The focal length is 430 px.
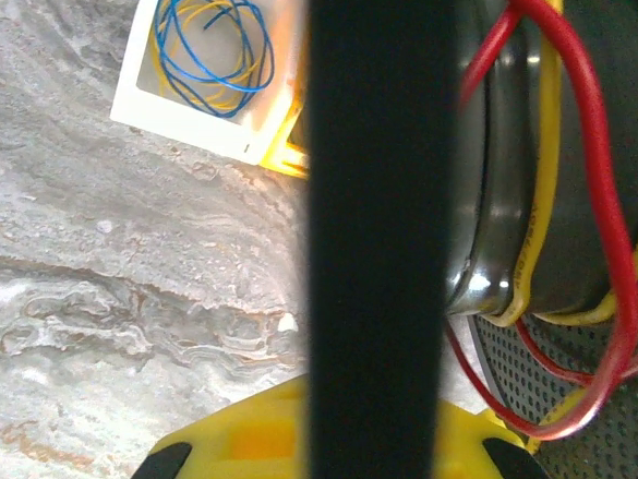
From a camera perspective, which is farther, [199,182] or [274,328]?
[274,328]

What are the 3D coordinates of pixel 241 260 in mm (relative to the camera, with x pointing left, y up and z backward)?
(70, -19, -389)

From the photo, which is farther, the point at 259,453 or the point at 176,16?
the point at 176,16

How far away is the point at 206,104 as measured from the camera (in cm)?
35.8

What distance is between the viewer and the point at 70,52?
0.33 metres

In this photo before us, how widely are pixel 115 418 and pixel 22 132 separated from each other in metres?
0.22

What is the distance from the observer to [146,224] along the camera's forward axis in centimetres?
35.0

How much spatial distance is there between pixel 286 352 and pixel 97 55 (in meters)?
0.30

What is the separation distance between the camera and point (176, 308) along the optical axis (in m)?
0.36

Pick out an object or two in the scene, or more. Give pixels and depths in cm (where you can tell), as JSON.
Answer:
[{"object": "red wire", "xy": [597, 135]}, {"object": "white box", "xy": [146, 81], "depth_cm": 32.8}]

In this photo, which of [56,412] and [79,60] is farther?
[79,60]

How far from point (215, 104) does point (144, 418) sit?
10.36 inches

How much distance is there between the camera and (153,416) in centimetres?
34.0

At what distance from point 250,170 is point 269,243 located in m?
0.07

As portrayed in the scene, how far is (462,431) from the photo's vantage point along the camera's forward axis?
6.5 cm

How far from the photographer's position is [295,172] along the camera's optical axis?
397 millimetres

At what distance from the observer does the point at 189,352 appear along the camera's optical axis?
35.8cm

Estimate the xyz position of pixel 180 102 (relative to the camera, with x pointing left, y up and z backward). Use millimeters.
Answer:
(113, 113, -350)
